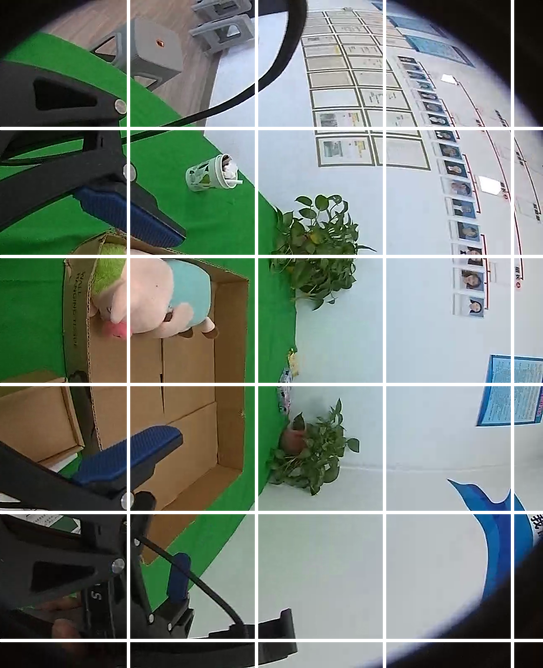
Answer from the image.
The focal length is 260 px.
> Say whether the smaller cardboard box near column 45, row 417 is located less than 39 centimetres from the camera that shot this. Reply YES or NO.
YES
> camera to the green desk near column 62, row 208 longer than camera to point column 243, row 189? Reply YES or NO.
NO
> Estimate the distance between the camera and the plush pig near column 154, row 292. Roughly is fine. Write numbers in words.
twenty-five centimetres
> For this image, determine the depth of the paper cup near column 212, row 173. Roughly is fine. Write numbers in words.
thirty-nine centimetres
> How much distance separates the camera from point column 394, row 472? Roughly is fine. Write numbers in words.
one hundred eight centimetres
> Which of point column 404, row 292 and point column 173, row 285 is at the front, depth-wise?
point column 173, row 285
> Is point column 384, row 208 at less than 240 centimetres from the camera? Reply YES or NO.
YES
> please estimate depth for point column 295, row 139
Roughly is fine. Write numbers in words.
one hundred eighteen centimetres
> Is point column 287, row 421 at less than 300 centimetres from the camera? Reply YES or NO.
YES
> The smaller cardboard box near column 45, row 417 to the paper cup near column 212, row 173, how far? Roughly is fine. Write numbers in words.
forty-four centimetres
